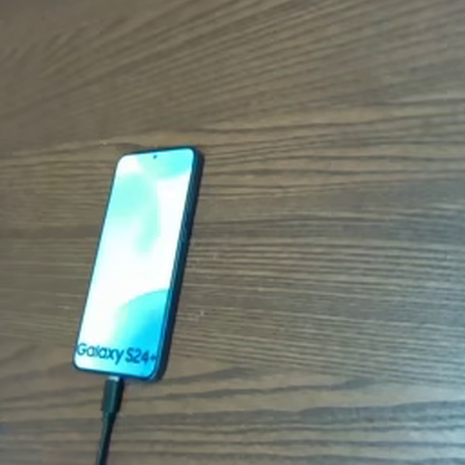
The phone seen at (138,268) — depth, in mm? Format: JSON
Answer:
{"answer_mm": 395}
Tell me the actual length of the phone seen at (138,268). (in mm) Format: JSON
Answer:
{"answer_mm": 158}
